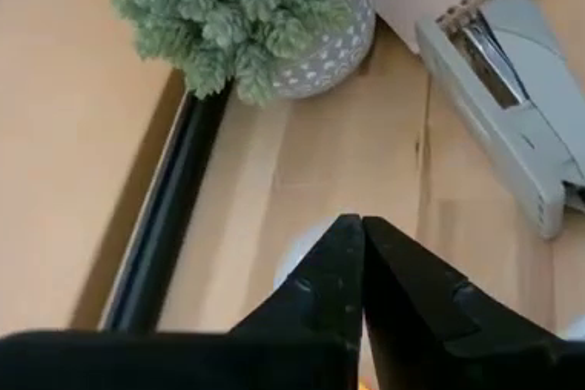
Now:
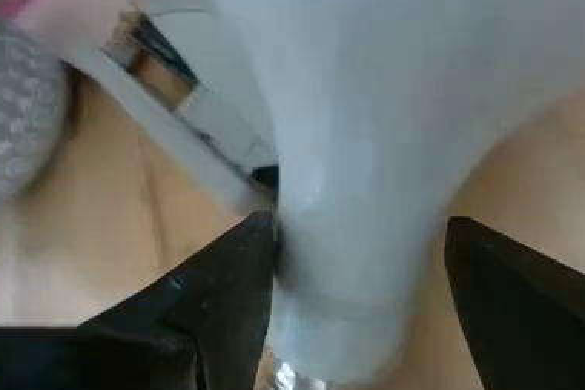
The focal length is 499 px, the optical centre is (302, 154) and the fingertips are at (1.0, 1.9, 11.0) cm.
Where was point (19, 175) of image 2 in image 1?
[319, 87]
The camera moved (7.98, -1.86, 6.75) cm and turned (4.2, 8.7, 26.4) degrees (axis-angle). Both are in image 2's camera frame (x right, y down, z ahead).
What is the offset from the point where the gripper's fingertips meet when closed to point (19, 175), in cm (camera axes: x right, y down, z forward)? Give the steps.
Same point in image 1: (319, 87)
Lens distortion: small
Without the rotation = (319, 87) rotated by (-4.2, -8.7, -26.4) degrees = (222, 139)
Parallax in x = 222 - 19 = 203 px
Pixels from centre = 222 - 302 = -80 px
Depth = (focal length × move right - pixels from centre × move ahead) / parallax = (499 × 7.98 - (-80) × 6.75) / 203 = (3982.02 - (-540)) / 203 = 4522.02 / 203 = 22.3 cm
Right of the camera ≈ -12.8 cm
Down from the camera ≈ 1.0 cm
From the fingertips = (right, down, depth) - fingertips = (-12.8, 1.0, 22.3) - (1.0, 1.9, 11.0) = (-13.8, -0.9, 11.3) cm
Between the fingers? no
